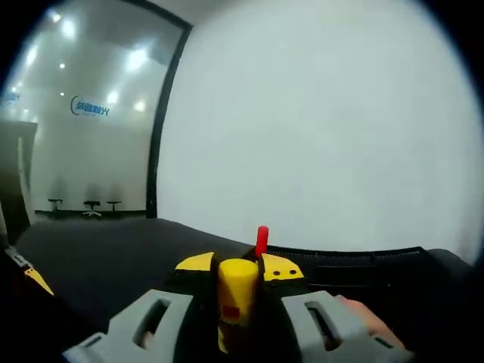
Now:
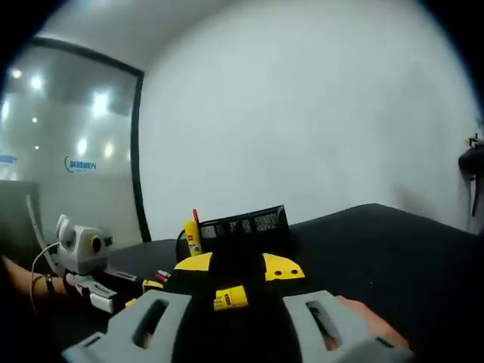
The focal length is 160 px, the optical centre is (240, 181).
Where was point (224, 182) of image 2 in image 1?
[282, 168]
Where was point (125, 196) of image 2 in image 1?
[137, 156]
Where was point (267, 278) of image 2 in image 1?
on the gripper
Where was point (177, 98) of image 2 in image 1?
[231, 49]
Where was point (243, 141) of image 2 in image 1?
[324, 116]
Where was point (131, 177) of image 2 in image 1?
[150, 133]
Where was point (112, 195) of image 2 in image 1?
[120, 152]
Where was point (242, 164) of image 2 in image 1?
[318, 148]
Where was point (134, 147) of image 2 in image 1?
[163, 101]
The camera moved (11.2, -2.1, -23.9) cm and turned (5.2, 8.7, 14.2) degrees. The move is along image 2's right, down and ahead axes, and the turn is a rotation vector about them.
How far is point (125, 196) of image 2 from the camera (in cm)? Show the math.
Match in image 1: (137, 156)
Lens distortion: too large to triangulate
Estimated depth ≈ 86.6 cm
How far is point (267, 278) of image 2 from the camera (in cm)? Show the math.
Match in image 1: it moves with the camera, so can't triangulate
Estimated depth ≈ 7.4 cm
